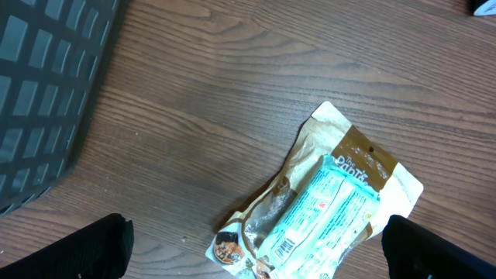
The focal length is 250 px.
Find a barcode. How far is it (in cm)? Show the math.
Pixel: (284, 248)
Edge pixels: (279, 256), (291, 240)
Size in pixels = sqrt((291 - 279)^2 + (256 - 240)^2) = 20 px
Physical size ≈ 2.1 cm
Distance = focal length * physical size / size in pixels = 250 * 2.1 / 20 = 26.2 cm
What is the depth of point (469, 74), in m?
0.299
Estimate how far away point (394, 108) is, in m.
0.300
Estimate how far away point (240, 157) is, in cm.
30.0
